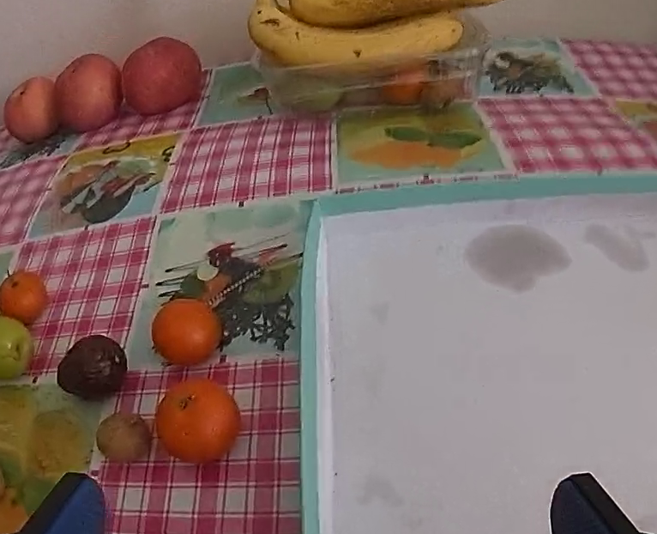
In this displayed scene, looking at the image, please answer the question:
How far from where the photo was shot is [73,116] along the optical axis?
1.520 feet

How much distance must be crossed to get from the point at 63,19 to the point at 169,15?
0.412 ft

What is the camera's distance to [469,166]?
343mm

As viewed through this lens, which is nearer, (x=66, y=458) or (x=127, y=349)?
(x=66, y=458)

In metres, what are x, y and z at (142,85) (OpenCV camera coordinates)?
(-0.170, -0.171, 0.447)

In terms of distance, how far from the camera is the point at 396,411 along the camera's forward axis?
0.764 ft

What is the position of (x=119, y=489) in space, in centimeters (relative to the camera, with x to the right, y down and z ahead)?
(-10.2, 10.6, 22.4)

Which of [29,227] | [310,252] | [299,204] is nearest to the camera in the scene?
[310,252]

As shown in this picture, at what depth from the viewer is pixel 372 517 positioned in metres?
0.200

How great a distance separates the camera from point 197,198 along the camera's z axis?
36.0 cm

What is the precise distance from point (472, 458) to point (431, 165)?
0.204 m

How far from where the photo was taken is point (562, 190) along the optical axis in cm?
29.1

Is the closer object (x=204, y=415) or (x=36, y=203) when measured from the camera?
(x=204, y=415)

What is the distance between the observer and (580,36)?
0.495 metres

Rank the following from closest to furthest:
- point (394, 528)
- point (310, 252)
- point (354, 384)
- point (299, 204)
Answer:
point (394, 528) → point (354, 384) → point (310, 252) → point (299, 204)

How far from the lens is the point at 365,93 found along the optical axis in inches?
16.05

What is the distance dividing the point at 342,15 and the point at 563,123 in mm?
194

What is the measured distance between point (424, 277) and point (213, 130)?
0.246 m

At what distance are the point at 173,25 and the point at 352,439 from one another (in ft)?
1.539

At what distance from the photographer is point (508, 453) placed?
21.0 centimetres

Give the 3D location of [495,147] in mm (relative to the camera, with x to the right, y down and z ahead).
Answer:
(118, -87, 356)

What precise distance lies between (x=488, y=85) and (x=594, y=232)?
0.669ft

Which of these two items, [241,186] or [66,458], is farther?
[241,186]
